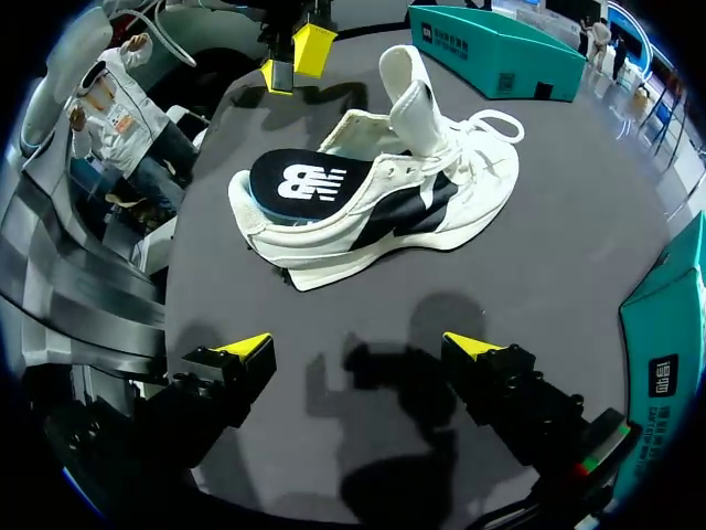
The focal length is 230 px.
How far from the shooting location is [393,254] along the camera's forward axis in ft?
0.765

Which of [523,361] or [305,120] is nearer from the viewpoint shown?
[523,361]

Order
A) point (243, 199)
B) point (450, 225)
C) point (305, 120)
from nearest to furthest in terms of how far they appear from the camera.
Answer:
point (243, 199), point (450, 225), point (305, 120)

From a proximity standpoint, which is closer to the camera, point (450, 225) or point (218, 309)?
point (450, 225)

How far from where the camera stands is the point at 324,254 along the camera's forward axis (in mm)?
187

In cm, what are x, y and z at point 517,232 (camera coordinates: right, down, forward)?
(17.8, -2.5, 21.1)

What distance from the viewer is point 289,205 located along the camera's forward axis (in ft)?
0.506

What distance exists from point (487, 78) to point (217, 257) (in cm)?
53.0

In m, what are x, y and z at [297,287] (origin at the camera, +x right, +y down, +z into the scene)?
(-0.058, 0.033, 0.229)

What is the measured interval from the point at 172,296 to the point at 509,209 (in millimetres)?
479

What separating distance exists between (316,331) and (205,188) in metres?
0.339

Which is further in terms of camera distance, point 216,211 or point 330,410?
point 216,211

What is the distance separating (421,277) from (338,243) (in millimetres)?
92

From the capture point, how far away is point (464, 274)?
0.209 m

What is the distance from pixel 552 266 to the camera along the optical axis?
0.187m

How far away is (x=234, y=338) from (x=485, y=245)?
0.295m

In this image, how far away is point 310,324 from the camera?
0.222 metres

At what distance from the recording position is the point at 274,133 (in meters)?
0.370

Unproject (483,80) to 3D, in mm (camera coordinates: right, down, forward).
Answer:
(233, -317, 286)

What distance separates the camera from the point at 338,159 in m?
0.185

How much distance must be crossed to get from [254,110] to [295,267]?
46.4 centimetres

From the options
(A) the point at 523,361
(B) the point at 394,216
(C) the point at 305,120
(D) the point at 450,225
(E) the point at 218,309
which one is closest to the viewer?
(A) the point at 523,361

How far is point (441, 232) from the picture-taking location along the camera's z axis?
0.205m
